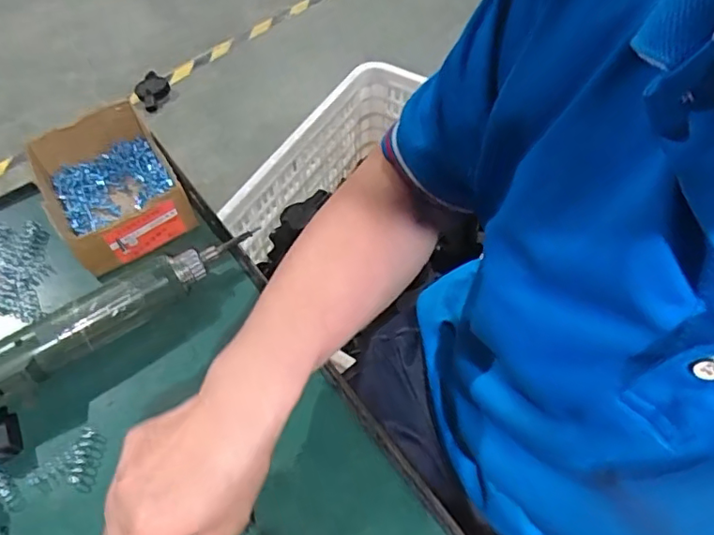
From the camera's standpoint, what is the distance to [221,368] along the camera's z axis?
34.3 centimetres

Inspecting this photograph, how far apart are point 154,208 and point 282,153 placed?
65.9 centimetres

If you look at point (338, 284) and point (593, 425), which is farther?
point (338, 284)

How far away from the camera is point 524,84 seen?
0.930 ft

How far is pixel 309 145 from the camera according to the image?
1179mm

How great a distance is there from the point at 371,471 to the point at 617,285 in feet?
0.72

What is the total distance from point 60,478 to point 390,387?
0.905ft

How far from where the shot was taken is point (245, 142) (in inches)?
69.97

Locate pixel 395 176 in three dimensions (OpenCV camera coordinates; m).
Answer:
(0.026, -0.062, 0.392)

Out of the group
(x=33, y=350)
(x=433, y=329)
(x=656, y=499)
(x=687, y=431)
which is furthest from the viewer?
(x=433, y=329)

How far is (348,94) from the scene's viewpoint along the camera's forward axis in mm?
1235

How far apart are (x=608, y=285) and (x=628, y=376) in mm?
42

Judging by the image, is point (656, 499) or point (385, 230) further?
point (385, 230)

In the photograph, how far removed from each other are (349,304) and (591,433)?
0.513 ft

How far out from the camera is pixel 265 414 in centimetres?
32.7

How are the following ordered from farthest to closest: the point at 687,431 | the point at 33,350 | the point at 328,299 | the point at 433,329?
the point at 433,329, the point at 33,350, the point at 328,299, the point at 687,431

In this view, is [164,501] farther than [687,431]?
Yes

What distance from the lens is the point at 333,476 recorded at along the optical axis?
0.39 meters

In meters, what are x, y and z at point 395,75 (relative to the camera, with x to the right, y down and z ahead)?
(0.085, -0.432, 1.297)

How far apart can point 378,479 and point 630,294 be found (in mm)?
218

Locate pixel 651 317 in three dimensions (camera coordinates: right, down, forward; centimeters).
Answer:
(11.8, 2.0, 24.1)

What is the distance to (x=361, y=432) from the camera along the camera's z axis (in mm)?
406

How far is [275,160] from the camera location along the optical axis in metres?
1.07
